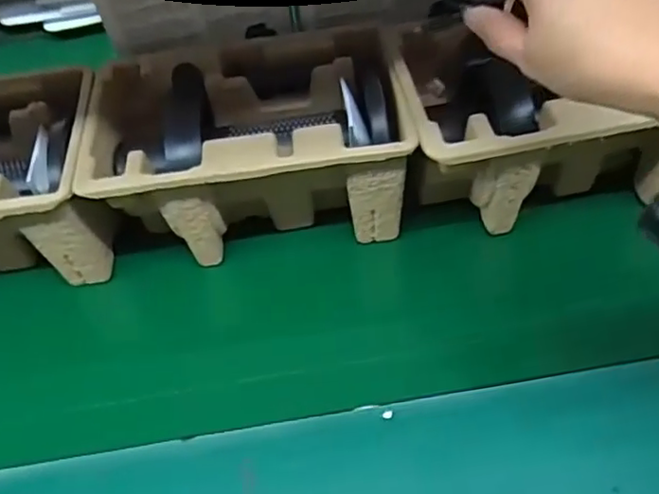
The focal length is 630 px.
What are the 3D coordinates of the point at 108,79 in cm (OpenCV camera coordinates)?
(-16.5, -12.5, 47.0)

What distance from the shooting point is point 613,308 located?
50.1 cm

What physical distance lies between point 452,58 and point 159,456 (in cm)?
35.9

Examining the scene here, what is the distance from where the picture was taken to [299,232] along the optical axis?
509 mm

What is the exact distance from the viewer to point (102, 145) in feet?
1.439

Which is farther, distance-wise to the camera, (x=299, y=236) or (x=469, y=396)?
(x=299, y=236)

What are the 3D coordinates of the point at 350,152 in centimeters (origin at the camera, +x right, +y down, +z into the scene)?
(1.4, -6.1, 40.8)

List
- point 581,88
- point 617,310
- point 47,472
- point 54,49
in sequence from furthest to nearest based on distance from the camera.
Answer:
point 54,49, point 617,310, point 47,472, point 581,88

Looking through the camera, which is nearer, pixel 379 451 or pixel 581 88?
pixel 581 88

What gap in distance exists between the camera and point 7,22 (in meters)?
0.705

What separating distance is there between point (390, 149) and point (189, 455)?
23.1cm

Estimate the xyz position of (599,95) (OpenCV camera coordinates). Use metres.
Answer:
(0.123, -0.069, 0.287)

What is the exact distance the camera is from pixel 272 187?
47.7 centimetres

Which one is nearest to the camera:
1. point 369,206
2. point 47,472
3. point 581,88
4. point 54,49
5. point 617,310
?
point 581,88

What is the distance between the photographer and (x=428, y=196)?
0.497 meters

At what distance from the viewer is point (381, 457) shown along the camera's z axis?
385 mm

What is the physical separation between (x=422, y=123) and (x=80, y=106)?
24.4 cm

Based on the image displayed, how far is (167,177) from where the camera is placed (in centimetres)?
40.0

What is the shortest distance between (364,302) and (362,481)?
0.556 ft

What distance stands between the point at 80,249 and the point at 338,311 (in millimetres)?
205

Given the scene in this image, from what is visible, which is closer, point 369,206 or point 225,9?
point 369,206

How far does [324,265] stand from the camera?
516 mm

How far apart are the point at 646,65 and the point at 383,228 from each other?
23.9 centimetres
